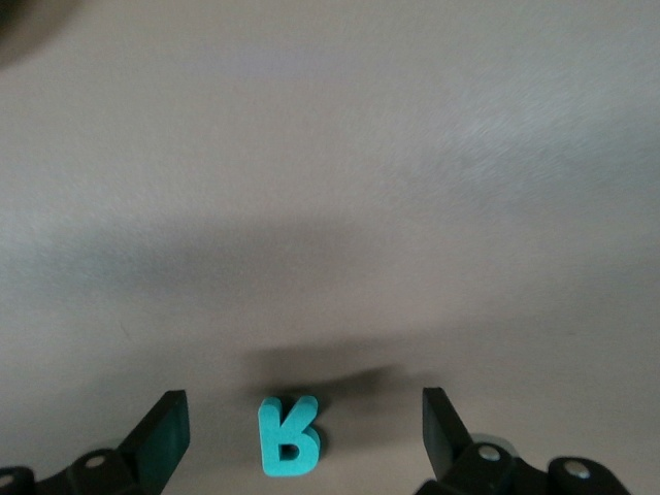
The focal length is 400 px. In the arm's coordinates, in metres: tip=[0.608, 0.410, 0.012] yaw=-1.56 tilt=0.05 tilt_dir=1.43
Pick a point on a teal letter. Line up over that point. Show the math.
Teal letter: at (290, 440)
Going straight down, the gripper lands at: (309, 380)
Gap right in the picture ≈ -0.008 m
Gap up in the picture ≈ -0.025 m
Picture right, in the arm's axes = (cos(yaw), sin(yaw)) = (cos(-1.56), sin(-1.56)) = (0.011, -1.000)
Picture up, in the arm's axes = (-sin(yaw), cos(yaw)) = (1.000, 0.011)
Move = gap right × picture right + gap up × picture up = -0.008 × (0.011, -1.000) + (-0.025) × (1.000, 0.011) = (-0.025, 0.008) m
Goal = tip + move = (0.608, 0.410) + (-0.025, 0.008) = (0.583, 0.418) m
Distance to move = √((-0.025)² + 0.008²) = 0.026 m
Lined up already (within 0.02 m)? 0.026 ≥ 0.02, so no
